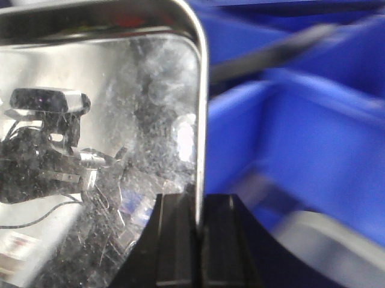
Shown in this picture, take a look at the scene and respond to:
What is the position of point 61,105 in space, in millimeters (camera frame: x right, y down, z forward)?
(-74, -16, 171)

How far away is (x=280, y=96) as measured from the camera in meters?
0.371

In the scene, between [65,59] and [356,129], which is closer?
[65,59]

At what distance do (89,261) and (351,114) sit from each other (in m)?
0.274

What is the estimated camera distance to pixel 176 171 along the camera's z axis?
0.145 metres

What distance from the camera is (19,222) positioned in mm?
177

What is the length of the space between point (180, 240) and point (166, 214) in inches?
0.63

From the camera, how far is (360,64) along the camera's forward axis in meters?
0.592

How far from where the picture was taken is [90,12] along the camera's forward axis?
6.46 inches

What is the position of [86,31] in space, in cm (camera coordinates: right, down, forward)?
(-5.9, -5.8, 17.0)

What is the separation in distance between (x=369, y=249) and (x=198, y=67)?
344mm

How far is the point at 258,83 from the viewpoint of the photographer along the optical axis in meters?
0.371

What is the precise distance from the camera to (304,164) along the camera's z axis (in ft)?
1.286

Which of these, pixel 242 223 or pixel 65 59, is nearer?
pixel 242 223

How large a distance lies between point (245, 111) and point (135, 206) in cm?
24.3

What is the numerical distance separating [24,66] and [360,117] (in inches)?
11.54

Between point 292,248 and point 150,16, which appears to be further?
point 292,248

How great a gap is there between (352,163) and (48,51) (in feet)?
1.049

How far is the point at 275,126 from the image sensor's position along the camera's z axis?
403 millimetres

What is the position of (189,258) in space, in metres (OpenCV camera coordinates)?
(-0.001, 0.033, 0.078)

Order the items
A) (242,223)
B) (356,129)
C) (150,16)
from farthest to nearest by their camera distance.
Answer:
1. (356,129)
2. (150,16)
3. (242,223)

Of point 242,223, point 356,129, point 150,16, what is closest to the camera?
point 242,223

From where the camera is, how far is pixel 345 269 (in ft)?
1.156
